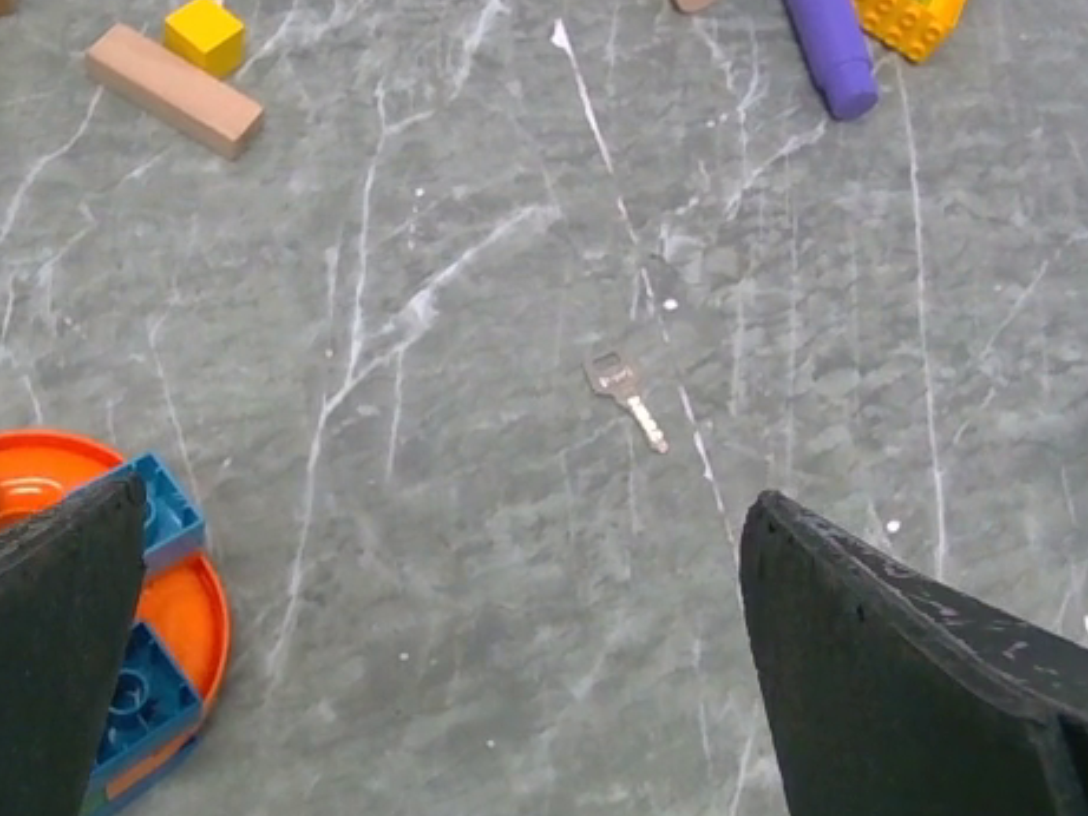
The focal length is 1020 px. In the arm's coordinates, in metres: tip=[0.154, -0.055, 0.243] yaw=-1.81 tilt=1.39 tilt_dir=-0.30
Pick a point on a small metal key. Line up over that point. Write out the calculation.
Small metal key: pixel (614, 383)
Spot straight below the gripper: (262, 742)
Offset right in the image ≈ 0.135 m
Offset up in the image ≈ 0.159 m
Image right, in the arm's axes = (cos(yaw), sin(yaw)) = (cos(-1.81), sin(-1.81)) = (-0.237, -0.972)
Image up, in the arm's axes = (-sin(yaw), cos(yaw)) = (0.972, -0.237)
Move = offset right × image right + offset up × image up = 0.135 × (-0.237, -0.972) + 0.159 × (0.972, -0.237) = (0.123, -0.169) m
Goal = tip + move = (0.154, -0.055) + (0.123, -0.169) = (0.277, -0.224) m
Distance to move = √(0.123² + (-0.169)²) = 0.209 m
Lined up to begin with (within 0.02 m)? 0.209 ≥ 0.02, so no
